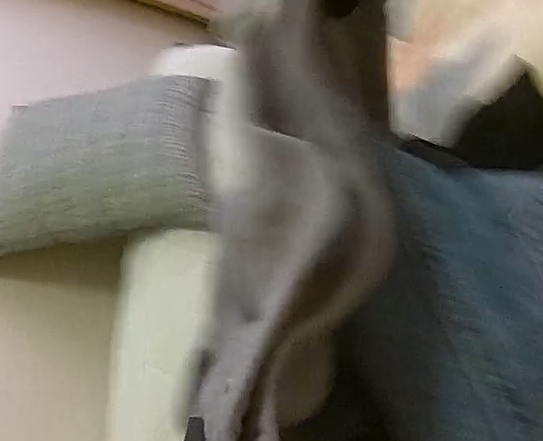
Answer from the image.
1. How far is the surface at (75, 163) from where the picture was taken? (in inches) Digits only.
33.0
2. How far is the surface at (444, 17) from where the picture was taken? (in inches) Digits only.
20.2
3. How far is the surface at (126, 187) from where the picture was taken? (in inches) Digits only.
31.6
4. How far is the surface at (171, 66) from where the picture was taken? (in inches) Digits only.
46.6
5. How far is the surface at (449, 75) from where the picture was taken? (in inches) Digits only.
17.7
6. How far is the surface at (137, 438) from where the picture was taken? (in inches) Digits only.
22.9
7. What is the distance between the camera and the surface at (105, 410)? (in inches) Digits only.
29.4
